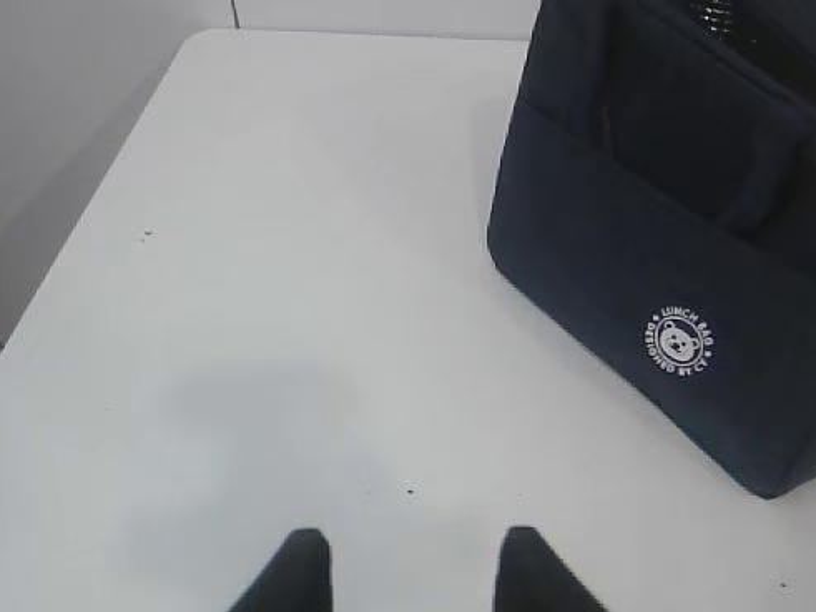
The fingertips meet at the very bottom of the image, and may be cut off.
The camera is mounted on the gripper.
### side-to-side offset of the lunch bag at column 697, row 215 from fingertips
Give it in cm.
right 11.7

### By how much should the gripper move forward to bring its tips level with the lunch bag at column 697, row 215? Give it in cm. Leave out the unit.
23.3

